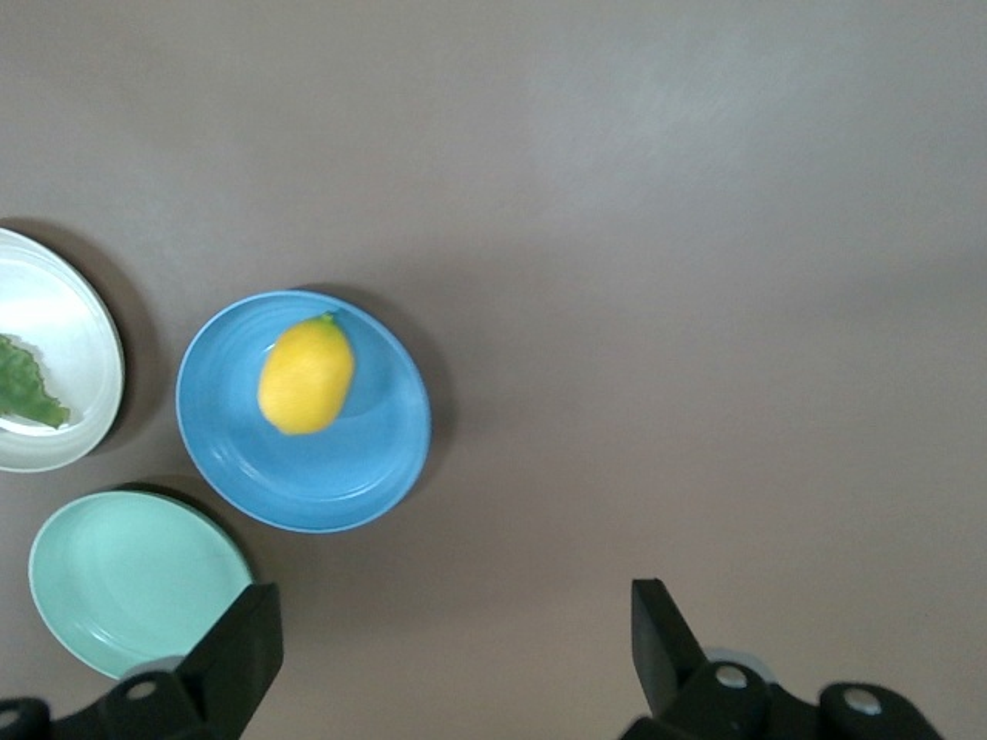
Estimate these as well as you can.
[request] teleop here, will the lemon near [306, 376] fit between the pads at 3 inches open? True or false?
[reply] True.
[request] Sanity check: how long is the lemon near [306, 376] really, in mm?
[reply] 92 millimetres.
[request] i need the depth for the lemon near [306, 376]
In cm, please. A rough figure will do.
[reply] 42 centimetres.
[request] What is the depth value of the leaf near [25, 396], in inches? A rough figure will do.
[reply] 19 inches.
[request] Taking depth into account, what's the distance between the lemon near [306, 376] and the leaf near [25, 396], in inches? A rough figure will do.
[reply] 10 inches.
